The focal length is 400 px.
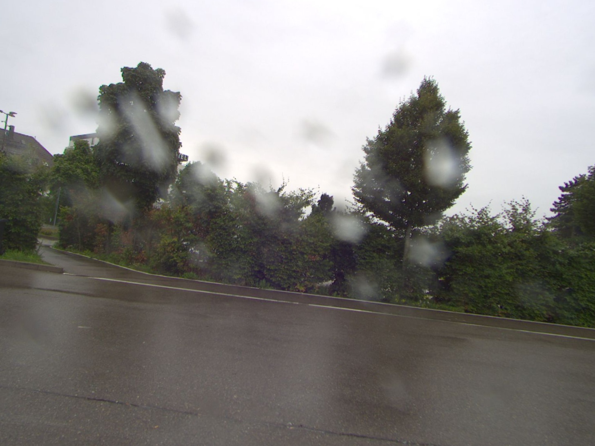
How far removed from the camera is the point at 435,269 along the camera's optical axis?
43.0ft

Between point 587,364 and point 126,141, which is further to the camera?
point 126,141

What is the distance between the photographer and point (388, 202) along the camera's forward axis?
1232 centimetres

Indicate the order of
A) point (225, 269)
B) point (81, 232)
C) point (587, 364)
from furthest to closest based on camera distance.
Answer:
point (81, 232)
point (225, 269)
point (587, 364)

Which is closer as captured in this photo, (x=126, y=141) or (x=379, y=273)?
(x=379, y=273)

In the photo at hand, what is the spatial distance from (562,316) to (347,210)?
6934 millimetres

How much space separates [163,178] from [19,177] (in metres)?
5.10

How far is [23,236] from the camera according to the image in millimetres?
9969

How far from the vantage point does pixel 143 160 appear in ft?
44.0

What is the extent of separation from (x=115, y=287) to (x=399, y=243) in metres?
7.79

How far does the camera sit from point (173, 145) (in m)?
14.3

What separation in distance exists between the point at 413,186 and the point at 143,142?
8.84 m

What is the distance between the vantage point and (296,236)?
11.4 m

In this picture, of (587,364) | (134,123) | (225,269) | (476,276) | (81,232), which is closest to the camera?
(587,364)

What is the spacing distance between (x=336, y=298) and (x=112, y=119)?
9.79m

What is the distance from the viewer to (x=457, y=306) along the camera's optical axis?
38.7 feet

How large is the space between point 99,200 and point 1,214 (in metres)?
5.73

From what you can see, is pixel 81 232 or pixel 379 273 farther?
pixel 81 232

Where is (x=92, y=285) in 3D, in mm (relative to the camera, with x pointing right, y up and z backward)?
(-4196, -1234, -8016)

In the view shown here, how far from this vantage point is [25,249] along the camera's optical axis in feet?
33.4

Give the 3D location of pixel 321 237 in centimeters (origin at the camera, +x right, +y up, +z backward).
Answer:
(67, -39, -1148)

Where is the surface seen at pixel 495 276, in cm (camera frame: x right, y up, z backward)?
(570, -149, -1188)

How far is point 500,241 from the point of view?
12.2m
